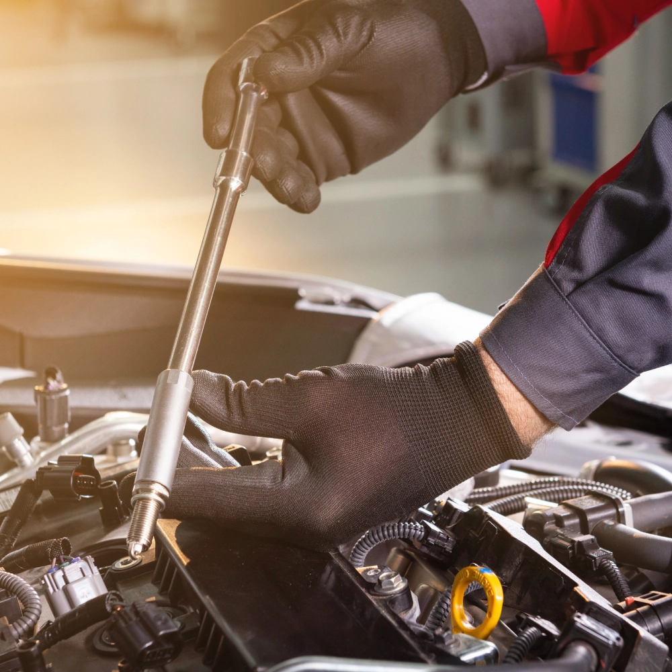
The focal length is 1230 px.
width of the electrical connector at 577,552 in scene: 2.3 centimetres
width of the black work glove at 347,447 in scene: 9.9 centimetres
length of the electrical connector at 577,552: 4.4 centimetres
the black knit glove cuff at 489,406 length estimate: 7.8 centimetres
